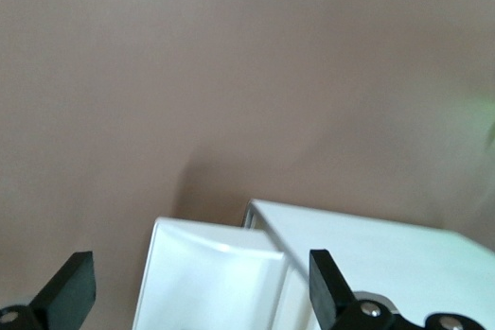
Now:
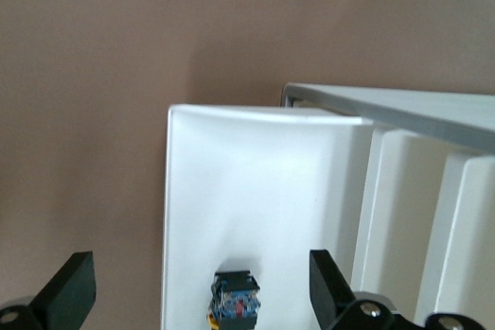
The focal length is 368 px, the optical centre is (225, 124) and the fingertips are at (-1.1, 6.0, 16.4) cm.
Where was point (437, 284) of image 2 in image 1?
out of view
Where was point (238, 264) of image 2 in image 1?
out of view
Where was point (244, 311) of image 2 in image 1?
out of view
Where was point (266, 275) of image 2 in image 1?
out of view
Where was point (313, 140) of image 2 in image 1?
[252, 263]
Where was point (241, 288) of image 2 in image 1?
out of view
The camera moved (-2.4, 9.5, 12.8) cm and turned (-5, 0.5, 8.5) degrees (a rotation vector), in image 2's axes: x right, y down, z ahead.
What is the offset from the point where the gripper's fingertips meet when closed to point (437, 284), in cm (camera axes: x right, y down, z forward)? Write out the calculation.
Same point in image 1: out of view, so can't triangulate
Depth ≈ 22.2 cm
Right of the camera ≈ 13.0 cm
Down from the camera ≈ 9.8 cm
From the fingertips = (right, down, depth) - fingertips = (13.0, 9.8, 22.2) - (-1.1, 6.0, 16.4) = (14.1, 3.8, 5.8) cm
Is that point where the fingertips would close? no
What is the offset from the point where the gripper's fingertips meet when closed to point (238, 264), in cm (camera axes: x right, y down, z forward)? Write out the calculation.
Same point in image 1: out of view, so can't triangulate
Depth ≈ 32.5 cm
Right of the camera = (x - centre x) * depth / focal length = (238 - 225) * 32.5 / 368 = 1.1 cm
Down from the camera = (y - centre y) * depth / focal length = (264 - 124) * 32.5 / 368 = 12.4 cm
From the fingertips = (right, down, depth) - fingertips = (1.1, 12.4, 32.5) - (-1.1, 6.0, 16.4) = (2.2, 6.4, 16.1) cm
Is that point where the fingertips would close? no
